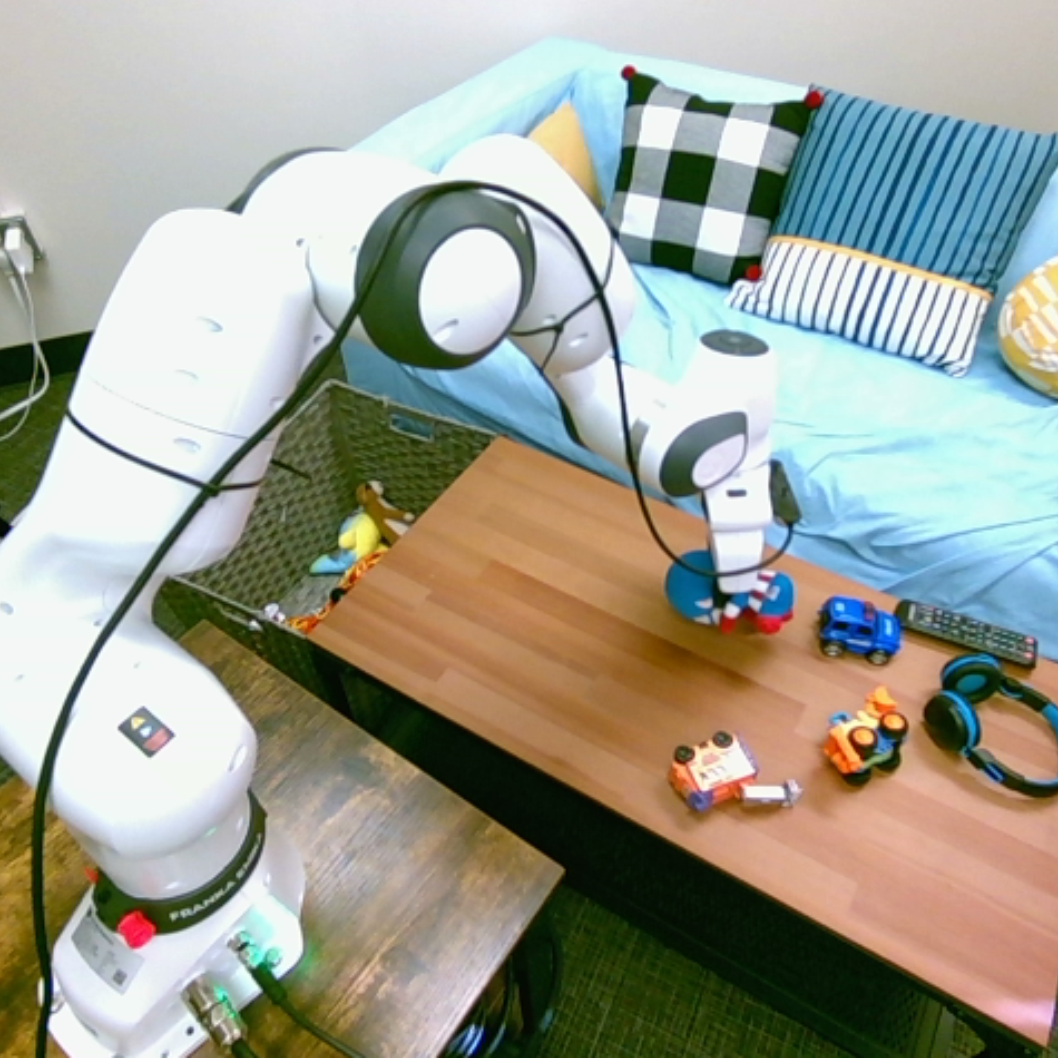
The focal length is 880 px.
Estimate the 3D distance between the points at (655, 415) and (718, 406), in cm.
5.8
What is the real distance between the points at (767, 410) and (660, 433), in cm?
12.7
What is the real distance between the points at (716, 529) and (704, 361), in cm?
18.0
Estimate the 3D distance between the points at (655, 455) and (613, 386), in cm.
9.0
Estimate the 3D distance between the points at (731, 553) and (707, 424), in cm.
16.7
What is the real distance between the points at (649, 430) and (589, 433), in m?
0.073
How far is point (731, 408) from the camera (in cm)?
83.4
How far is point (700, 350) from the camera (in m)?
0.845
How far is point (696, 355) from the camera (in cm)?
85.1
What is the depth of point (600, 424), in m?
0.867
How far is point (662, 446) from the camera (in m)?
0.819
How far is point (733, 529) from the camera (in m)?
0.913
